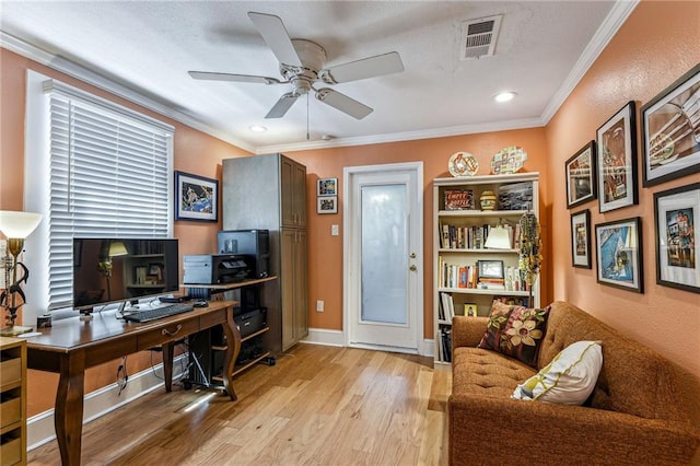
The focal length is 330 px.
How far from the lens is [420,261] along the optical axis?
364cm

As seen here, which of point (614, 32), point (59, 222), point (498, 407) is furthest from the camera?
point (59, 222)

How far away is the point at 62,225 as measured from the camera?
7.27 feet

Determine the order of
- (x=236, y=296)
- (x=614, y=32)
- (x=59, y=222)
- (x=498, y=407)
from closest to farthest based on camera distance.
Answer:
(x=498, y=407) → (x=614, y=32) → (x=59, y=222) → (x=236, y=296)

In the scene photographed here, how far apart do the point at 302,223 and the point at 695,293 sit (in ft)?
10.8

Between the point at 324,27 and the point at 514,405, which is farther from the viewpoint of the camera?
the point at 324,27

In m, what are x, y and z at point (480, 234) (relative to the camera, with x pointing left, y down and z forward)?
(-1.31, 0.02, 3.34)

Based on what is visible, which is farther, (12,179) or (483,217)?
(483,217)

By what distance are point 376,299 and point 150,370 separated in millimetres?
2300

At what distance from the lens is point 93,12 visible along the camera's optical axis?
175 cm

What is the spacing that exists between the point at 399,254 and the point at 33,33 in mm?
3347

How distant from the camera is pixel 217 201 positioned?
3.61 metres

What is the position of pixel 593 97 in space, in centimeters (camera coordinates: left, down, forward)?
(-155, -86, 212)

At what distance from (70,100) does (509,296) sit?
12.7ft

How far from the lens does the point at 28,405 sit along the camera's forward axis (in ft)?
6.57

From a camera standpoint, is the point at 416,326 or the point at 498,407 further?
the point at 416,326

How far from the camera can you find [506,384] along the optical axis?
1.86 meters

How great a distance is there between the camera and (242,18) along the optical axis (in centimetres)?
179

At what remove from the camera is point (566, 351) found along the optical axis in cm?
157

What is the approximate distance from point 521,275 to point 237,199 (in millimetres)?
2937

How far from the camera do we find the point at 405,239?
12.4 feet

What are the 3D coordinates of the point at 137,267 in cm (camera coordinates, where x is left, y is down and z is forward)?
(147, 24, 230)

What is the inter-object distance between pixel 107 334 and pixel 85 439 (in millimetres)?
880
